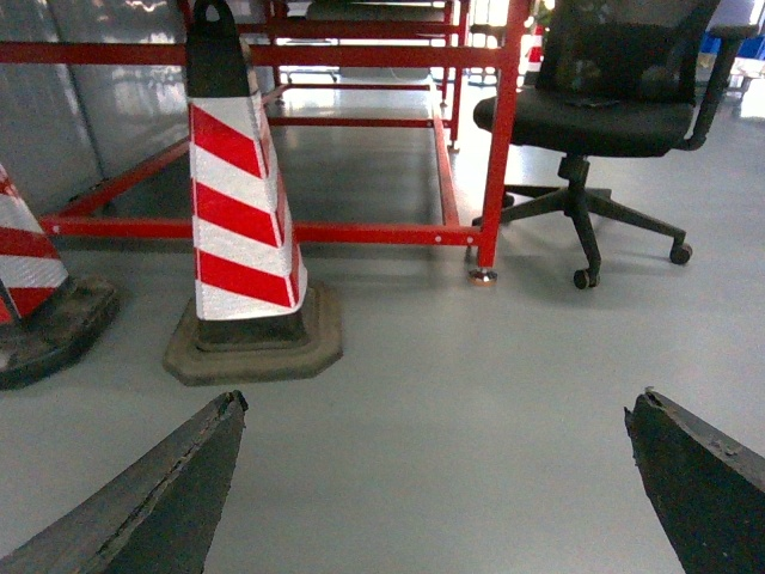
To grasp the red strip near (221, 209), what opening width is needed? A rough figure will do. 57 millimeters
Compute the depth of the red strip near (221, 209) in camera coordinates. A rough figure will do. 884 millimeters
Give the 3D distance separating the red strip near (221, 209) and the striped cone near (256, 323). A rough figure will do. 240 millimeters
